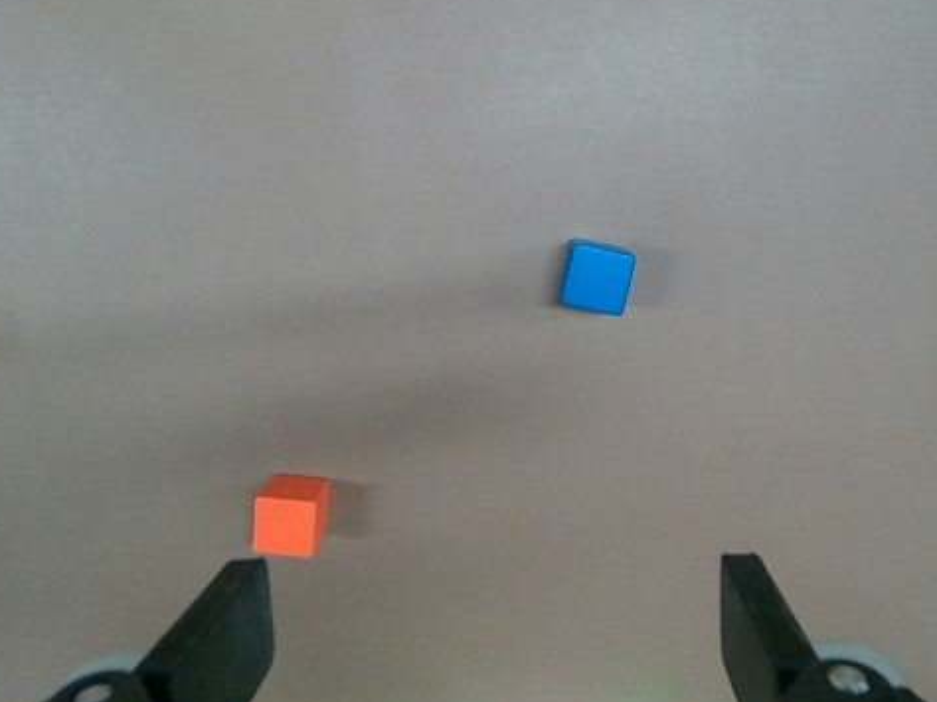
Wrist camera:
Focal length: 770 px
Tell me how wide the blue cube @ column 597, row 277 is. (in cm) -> roughly 5.3 centimeters
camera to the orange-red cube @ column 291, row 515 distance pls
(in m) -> roughly 0.624 meters
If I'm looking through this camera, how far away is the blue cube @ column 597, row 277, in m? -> roughly 0.600 meters
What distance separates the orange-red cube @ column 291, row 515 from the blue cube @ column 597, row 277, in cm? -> roughly 31.7 centimeters
